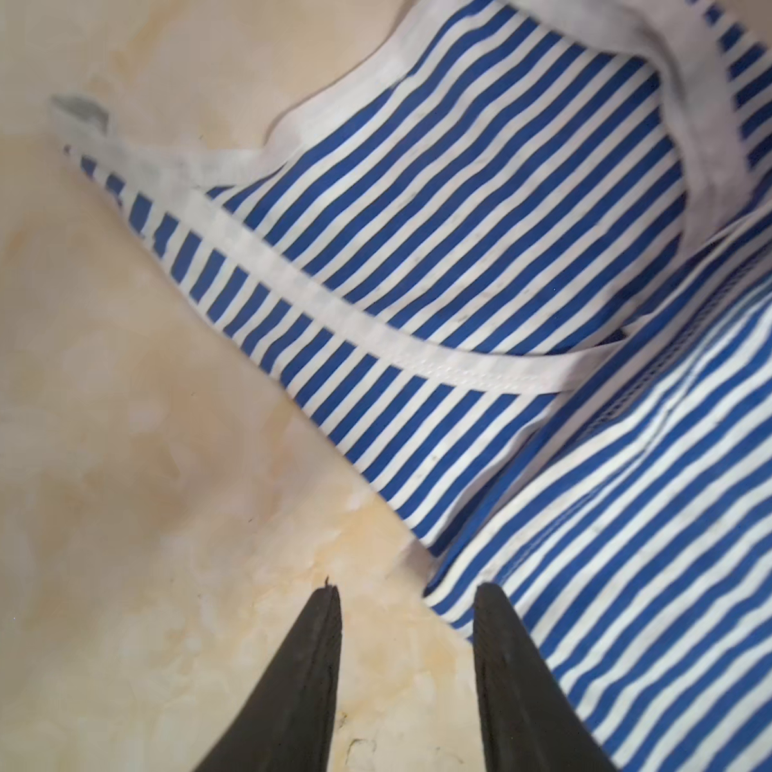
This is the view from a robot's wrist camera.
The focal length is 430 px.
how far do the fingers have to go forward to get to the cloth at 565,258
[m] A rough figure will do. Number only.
0.10

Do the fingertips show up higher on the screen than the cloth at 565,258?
no

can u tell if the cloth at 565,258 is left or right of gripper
right

